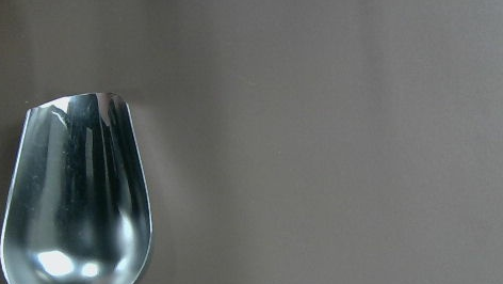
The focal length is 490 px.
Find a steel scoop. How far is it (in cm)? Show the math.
Position in the image: (75, 207)
Edge pixels: (0, 246), (150, 246)
Size in pixels = 150 - 0 = 150 px
Physical size ≈ 9.3 cm
Depth = focal length · physical size / size in pixels = 490 · 9.3 / 150 = 30.4 cm
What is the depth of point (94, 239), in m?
0.332
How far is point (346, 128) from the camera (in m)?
0.350
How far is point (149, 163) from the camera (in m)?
0.352
